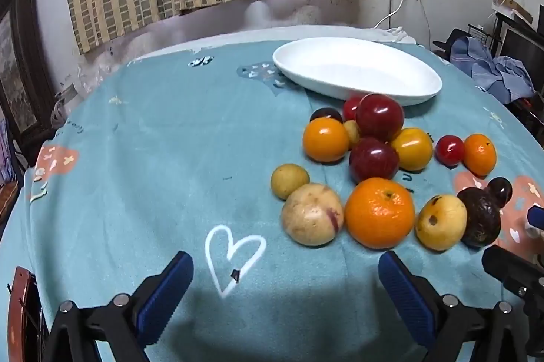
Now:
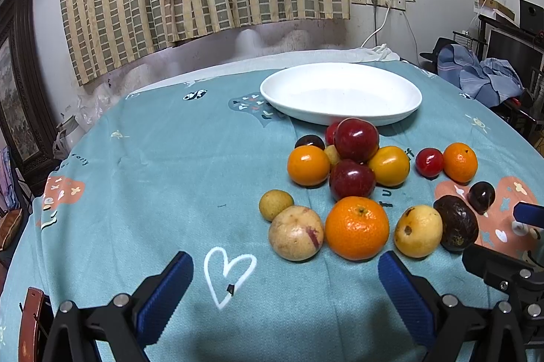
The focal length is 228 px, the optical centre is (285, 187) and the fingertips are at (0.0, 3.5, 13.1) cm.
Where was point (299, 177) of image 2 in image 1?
[316, 152]
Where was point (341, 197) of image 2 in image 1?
[363, 178]
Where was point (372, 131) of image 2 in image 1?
[398, 109]
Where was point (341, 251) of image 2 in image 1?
[362, 238]
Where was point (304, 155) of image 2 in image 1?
[322, 128]
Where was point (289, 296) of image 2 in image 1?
[303, 286]
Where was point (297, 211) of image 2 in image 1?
[317, 190]
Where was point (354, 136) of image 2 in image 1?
[378, 113]
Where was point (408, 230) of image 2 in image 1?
[434, 220]
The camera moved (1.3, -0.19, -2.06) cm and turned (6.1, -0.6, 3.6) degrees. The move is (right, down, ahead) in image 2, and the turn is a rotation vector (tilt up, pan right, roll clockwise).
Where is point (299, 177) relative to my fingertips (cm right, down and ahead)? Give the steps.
Match in image 1: (316, 152)
Lens distortion: small
Without the rotation = (316, 152) rotated by (-6.1, 0.6, -3.6) degrees = (317, 175)
Parallax in x = 317 - 299 = 18 px
Pixels from centre = 317 - 285 = 32 px
Depth = (focal length × move right - pixels from centre × move ahead) / parallax = (228 × 1.3 - 32 × (-2.06)) / 18 = (296.4 - (-65.92)) / 18 = 362.32 / 18 = 20.1 cm
Right of the camera = (x - centre x) × depth / focal length = (299 - 285) × 20.1 / 228 = 1.2 cm
Down from the camera = (y - centre y) × depth / focal length = (177 - 187) × 20.1 / 228 = -0.9 cm
From the fingertips = (right, down, depth) - fingertips = (1.2, -0.9, 20.1) - (0.0, 3.5, 13.1) = (1.2, -4.4, 7.0) cm
If I closed now, would that point be between the fingertips? no
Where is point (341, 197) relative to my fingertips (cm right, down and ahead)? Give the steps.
Match in image 1: (363, 178)
Lens distortion: small
Without the rotation = (363, 178) rotated by (-6.1, 0.6, -3.6) degrees = (366, 197)
Parallax in x = 366 - 341 = 25 px
Pixels from centre = 366 - 285 = 81 px
Depth = (focal length × move right - pixels from centre × move ahead) / parallax = (228 × 1.3 - 81 × (-2.06)) / 25 = (296.4 - (-166.86)) / 25 = 463.26 / 25 = 18.5 cm
Right of the camera = (x - centre x) × depth / focal length = (341 - 285) × 18.5 / 228 = 4.5 cm
Down from the camera = (y - centre y) × depth / focal length = (197 - 187) × 18.5 / 228 = 0.8 cm
From the fingertips = (right, down, depth) - fingertips = (4.5, 0.8, 18.5) - (0.0, 3.5, 13.1) = (4.5, -2.7, 5.4) cm
If I closed now, would that point be between the fingertips? no
